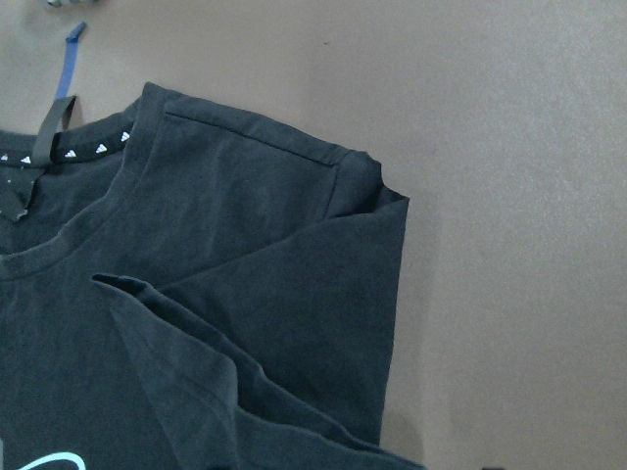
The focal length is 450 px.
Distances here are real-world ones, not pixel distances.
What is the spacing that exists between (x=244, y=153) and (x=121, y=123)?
89mm

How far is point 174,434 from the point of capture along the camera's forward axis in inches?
8.27

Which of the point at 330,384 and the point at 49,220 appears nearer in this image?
the point at 330,384

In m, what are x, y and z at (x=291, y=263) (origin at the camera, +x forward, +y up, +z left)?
(0.218, -0.015, 0.011)

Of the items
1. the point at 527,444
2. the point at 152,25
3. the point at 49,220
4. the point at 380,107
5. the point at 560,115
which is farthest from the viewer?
the point at 152,25

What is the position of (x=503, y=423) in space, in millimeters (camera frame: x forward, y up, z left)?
(180, -76, -75)

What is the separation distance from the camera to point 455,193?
211mm

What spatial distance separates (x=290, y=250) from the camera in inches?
8.69

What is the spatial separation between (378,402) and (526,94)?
0.517 ft

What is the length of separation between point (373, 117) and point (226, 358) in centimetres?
14.1

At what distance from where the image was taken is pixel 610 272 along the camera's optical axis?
18.4 centimetres

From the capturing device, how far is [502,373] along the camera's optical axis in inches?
7.27

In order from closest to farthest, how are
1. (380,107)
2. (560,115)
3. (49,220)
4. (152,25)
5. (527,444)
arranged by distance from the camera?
(527,444) < (560,115) < (380,107) < (49,220) < (152,25)

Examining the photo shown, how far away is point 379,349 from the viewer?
0.642 feet

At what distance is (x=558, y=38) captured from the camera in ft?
0.71

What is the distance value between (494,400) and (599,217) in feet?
0.29

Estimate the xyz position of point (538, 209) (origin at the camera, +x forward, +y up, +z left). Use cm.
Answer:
(19.8, 1.1, -9.8)

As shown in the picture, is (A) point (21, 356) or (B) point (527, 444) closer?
(B) point (527, 444)

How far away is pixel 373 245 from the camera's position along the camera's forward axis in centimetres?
20.1

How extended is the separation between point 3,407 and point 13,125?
0.615 feet

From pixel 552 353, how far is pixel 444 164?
95 mm

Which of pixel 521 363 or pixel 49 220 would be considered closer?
pixel 521 363

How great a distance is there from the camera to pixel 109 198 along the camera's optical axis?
26.4 cm
